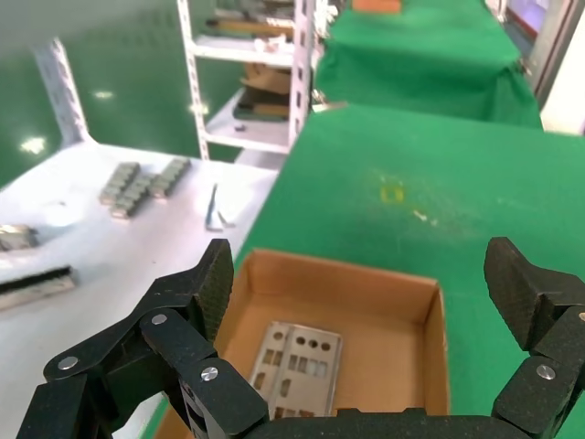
Operator: What's the distance to point x=419, y=325 from the camera position, in millimetres?
Robot: 370
Operator: Of point x=144, y=162 and the plate seen at x=298, y=367, is the latter farther from the camera? Return a boolean.
Robot: False
Operator: Say how far point x=394, y=83 is from the box seen at x=345, y=279. (in millimetres)
Robot: 983
Operator: Point x=258, y=343 and the plate seen at x=298, y=367: distance, in millimetres?
Robot: 46
Operator: I need to know which of point x=394, y=83 and the box seen at x=345, y=279 is farther from the camera.
Robot: point x=394, y=83
